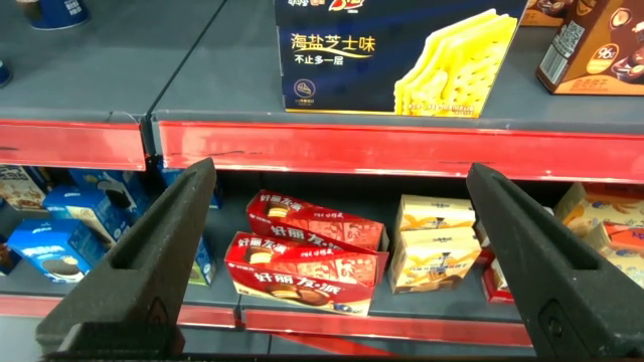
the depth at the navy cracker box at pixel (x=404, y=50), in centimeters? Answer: 23.1 cm.
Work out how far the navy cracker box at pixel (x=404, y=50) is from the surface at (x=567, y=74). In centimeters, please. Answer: 15.3 cm.
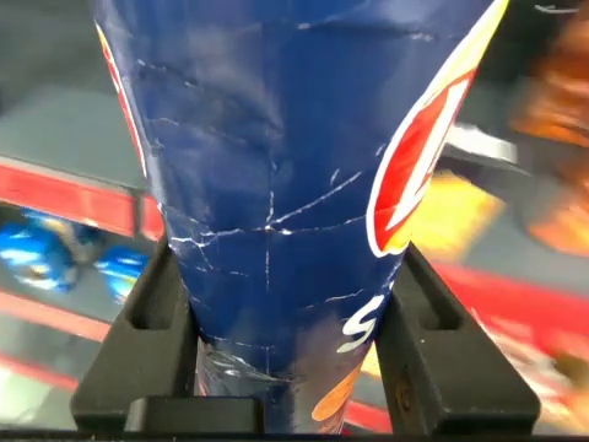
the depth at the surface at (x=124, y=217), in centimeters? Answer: 37.8 cm.
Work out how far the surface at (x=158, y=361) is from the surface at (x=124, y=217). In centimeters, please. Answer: 33.9 cm.
